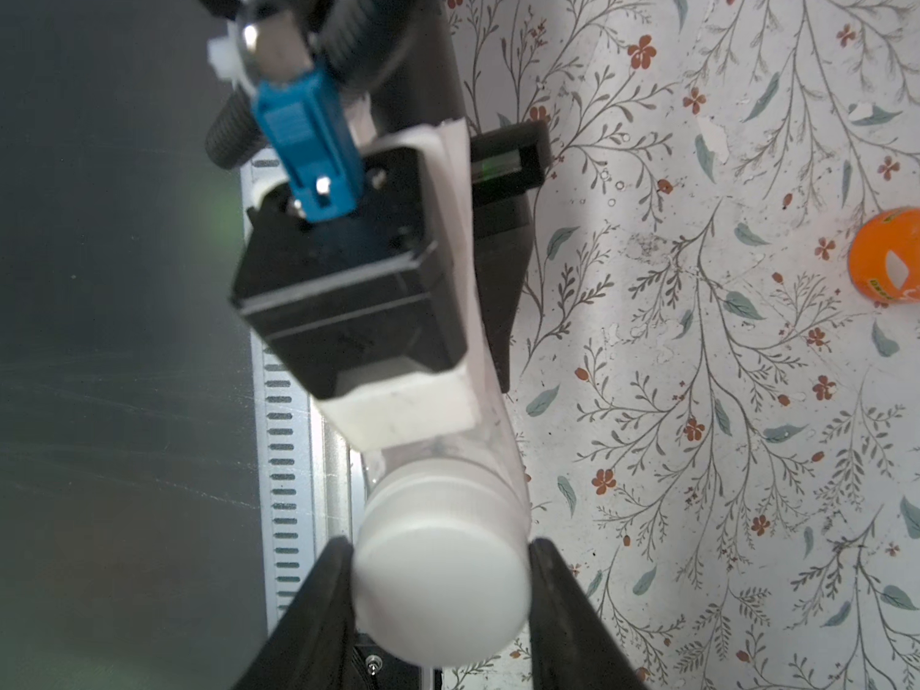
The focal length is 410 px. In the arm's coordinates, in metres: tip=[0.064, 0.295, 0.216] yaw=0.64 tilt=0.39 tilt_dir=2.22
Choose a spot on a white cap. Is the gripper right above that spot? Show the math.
White cap: pixel (440, 561)
Going straight down, the gripper lands at: (443, 565)
Error right in the picture ≈ 0.000 m
Error up in the picture ≈ 0.011 m
Picture right, in the arm's axes = (cos(yaw), sin(yaw)) = (cos(0.64), sin(0.64)) = (0.802, 0.597)
Picture up, in the arm's axes = (-sin(yaw), cos(yaw)) = (-0.597, 0.802)
Move = error right × picture right + error up × picture up = 0.000 × (0.802, 0.597) + 0.011 × (-0.597, 0.802) = (-0.007, 0.009) m
Target = tip + move = (0.064, 0.295) + (-0.007, 0.009) = (0.057, 0.304) m
Distance to move = √((-0.007)² + 0.009²) = 0.011 m
Lined up (within 0.02 m)? 0.011 < 0.02, so yes
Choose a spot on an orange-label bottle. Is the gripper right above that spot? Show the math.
Orange-label bottle: pixel (900, 268)
Going straight down, the gripper lands at: (443, 565)
Error right in the picture ≈ 0.281 m
Error up in the picture ≈ 0.079 m
Picture right, in the arm's axes = (cos(yaw), sin(yaw)) = (cos(0.64), sin(0.64)) = (0.802, 0.597)
Picture up, in the arm's axes = (-sin(yaw), cos(yaw)) = (-0.597, 0.802)
Move = error right × picture right + error up × picture up = 0.281 × (0.802, 0.597) + 0.079 × (-0.597, 0.802) = (0.178, 0.231) m
Target = tip + move = (0.064, 0.295) + (0.178, 0.231) = (0.242, 0.526) m
Distance to move = √(0.178² + 0.231²) = 0.292 m
Lined up (within 0.02 m)? 0.292 ≥ 0.02, so no
